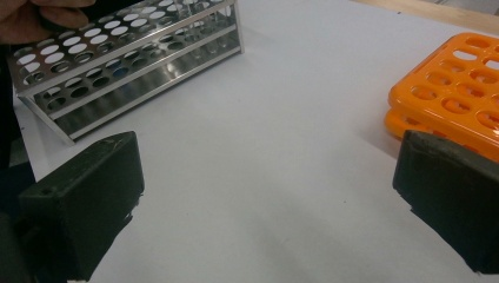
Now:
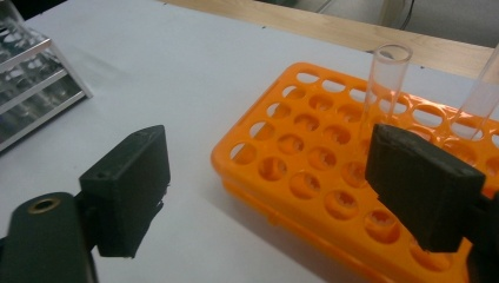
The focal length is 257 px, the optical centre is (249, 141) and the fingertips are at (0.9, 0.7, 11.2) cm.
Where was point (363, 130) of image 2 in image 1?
out of view
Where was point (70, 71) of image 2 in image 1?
[238, 26]
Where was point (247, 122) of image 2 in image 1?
[422, 71]
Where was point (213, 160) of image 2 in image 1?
[394, 95]
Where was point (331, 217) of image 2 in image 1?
out of view
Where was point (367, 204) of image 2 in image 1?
out of view
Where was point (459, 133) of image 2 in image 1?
out of view
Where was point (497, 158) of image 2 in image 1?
out of view
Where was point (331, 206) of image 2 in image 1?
out of view
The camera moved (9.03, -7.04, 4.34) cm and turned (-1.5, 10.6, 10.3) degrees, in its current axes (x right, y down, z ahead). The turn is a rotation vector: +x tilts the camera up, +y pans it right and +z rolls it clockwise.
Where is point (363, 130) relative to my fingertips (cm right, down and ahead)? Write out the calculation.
Same point in image 1: out of view, so can't triangulate
Depth ≈ 16.9 cm
Right of the camera = (x − centre x) × depth / focal length = (363 − 249) × 16.9 / 257 = 7.5 cm
Down from the camera = (y − centre y) × depth / focal length = (130 − 141) × 16.9 / 257 = -0.7 cm
From the fingertips = (right, down, depth) − fingertips = (7.5, -0.7, 16.9) − (0.9, 0.7, 11.2) = (6.6, -1.4, 5.7) cm
If I closed now, would that point be between the fingertips? no
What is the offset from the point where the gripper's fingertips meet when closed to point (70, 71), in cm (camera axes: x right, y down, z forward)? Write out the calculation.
Same point in image 1: (238, 26)
Lens distortion: small
With the camera's turn undone = (238, 26) rotated by (1.5, -10.6, -10.3) degrees = (167, 22)
Shift in x = 167 − 70 = 97 px
Pixels from centre = 167 − 249 = -82 px
Depth = (focal length × move right − pixels from centre × move ahead) / shift = (257 × 9.03 − (-82) × 4.34) / 97 = (2320.71 − (-355.88)) / 97 = 2676.59 / 97 = 27.6 cm
Right of the camera ≈ -19.5 cm
Down from the camera ≈ -7.6 cm
From the fingertips = (right, down, depth) − fingertips = (-19.5, -7.6, 27.6) − (0.9, 0.7, 11.2) = (-20.4, -8.3, 16.4) cm
If I closed now, would that point be between the fingertips? no
